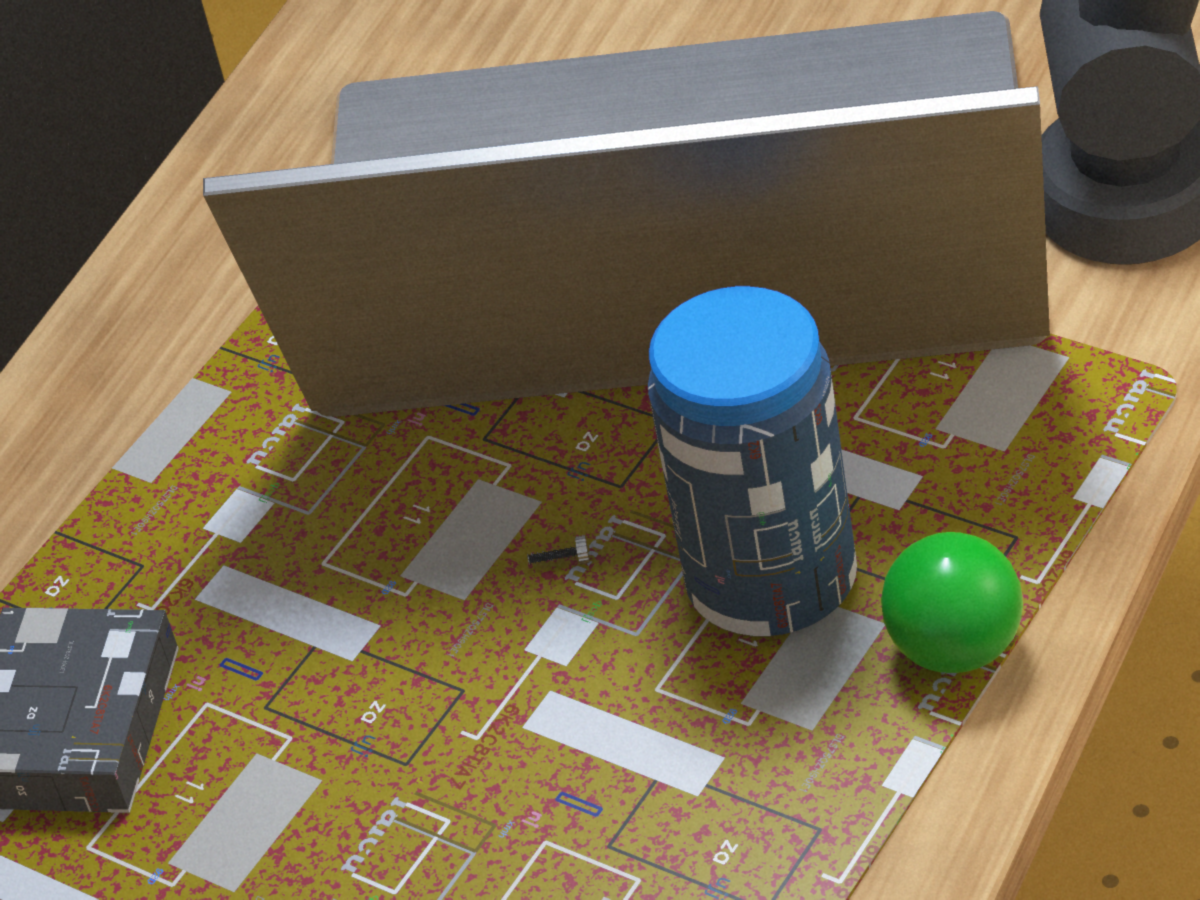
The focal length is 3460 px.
viewer distance to the laptop at (651,212): 1.4 m
camera-to-bolt at (564,553) distance: 1.5 m
farthest of the box at (79,704) and point (834,33): point (834,33)
the ball at (952,602) camera depth: 1.4 m
camera range to point (1075,43): 1.5 m
